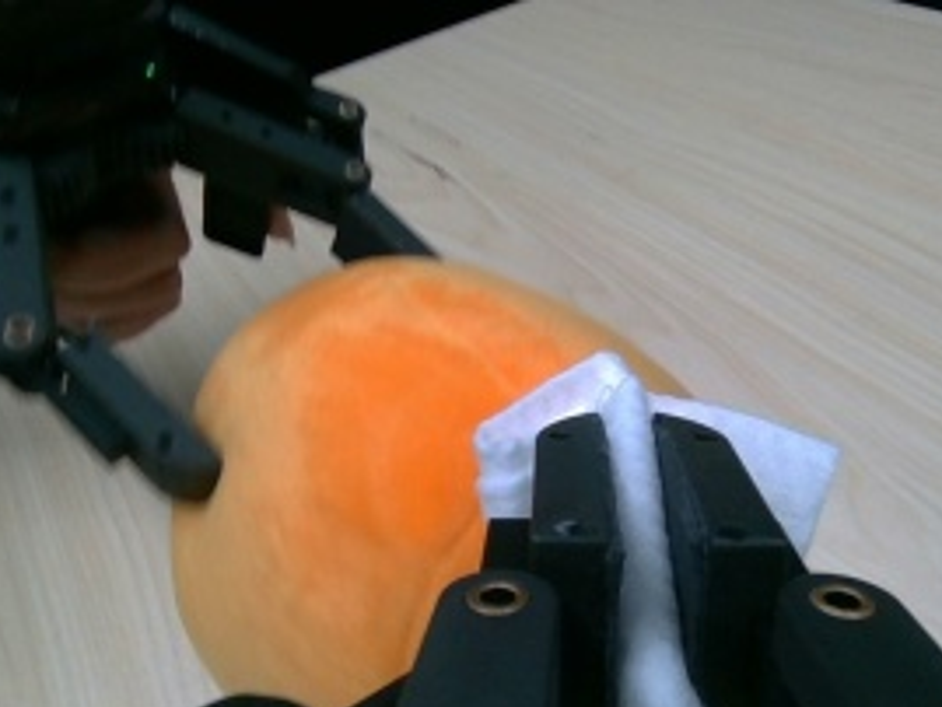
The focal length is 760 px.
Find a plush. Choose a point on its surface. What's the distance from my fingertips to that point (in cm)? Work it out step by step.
Where the fingertips would meet: at (609, 464), depth ≈ 11.2 cm
Plush: at (365, 372), depth ≈ 14.0 cm
Ahead = object depth - fingertip depth = 14.0 - 11.2 = 2.8 cm
Right of the fingertips ≈ -4.3 cm
Down from the fingertips ≈ -1.5 cm
Distance = √(ahead² + right² + down²) = √(2.8² + (-4.3)² + (-1.5)²) = 5.3 cm
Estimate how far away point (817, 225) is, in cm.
33.6
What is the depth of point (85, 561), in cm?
25.0
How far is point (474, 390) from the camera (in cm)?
13.2
